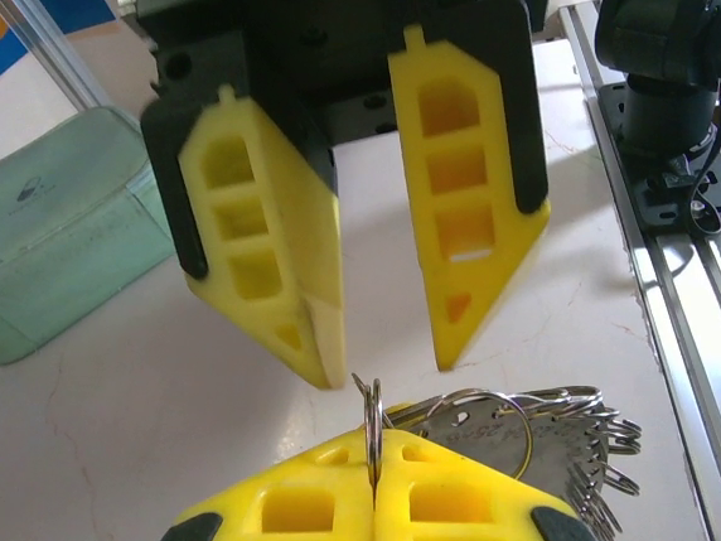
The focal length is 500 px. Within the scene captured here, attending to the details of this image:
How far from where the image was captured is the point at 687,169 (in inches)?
14.54

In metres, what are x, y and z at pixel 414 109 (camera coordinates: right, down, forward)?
(0.010, -0.031, 0.094)

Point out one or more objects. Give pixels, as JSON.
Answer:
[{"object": "keyring", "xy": [371, 413]}]

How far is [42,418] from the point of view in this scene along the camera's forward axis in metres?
0.41

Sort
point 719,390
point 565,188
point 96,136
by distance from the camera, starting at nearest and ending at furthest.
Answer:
point 719,390, point 565,188, point 96,136

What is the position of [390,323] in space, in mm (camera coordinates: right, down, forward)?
(22, 40, 372)

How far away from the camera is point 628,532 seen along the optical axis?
0.793 ft

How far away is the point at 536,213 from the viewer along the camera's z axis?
0.301 feet

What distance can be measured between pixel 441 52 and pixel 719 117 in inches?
14.09

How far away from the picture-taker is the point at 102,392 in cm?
41.2

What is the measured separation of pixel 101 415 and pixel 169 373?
0.06m

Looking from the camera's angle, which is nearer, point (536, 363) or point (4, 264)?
point (536, 363)

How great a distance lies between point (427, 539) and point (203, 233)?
7.3cm

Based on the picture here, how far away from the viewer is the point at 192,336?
42.5 cm

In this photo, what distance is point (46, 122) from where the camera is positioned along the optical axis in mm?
757

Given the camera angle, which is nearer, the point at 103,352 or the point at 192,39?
the point at 192,39

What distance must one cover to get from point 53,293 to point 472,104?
475 mm

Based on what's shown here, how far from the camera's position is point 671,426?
268 millimetres
